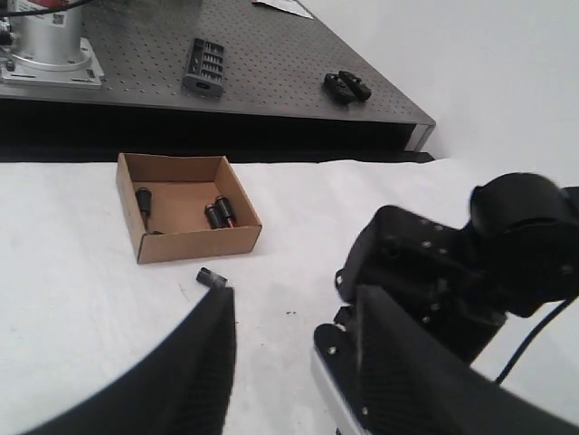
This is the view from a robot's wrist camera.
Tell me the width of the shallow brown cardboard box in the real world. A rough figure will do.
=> Around 16 centimeters.
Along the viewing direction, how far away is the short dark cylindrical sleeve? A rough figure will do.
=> Around 53 centimeters.
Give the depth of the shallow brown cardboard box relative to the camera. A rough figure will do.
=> Around 53 centimeters.
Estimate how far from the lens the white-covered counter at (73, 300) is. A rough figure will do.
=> Around 46 centimeters.
